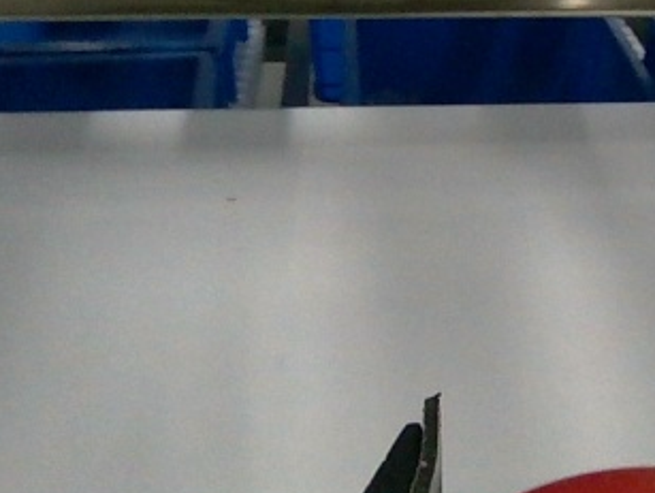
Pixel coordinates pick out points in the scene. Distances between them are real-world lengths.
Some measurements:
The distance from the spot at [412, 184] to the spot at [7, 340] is twenty centimetres.
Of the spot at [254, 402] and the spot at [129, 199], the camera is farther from the spot at [129, 199].
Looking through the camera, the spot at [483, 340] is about thirty-seven centimetres away.
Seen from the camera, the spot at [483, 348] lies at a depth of thirty-seven centimetres.
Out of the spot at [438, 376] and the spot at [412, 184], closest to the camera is the spot at [438, 376].
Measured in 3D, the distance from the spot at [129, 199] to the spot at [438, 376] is eighteen centimetres.
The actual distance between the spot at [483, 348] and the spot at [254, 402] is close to ten centimetres.
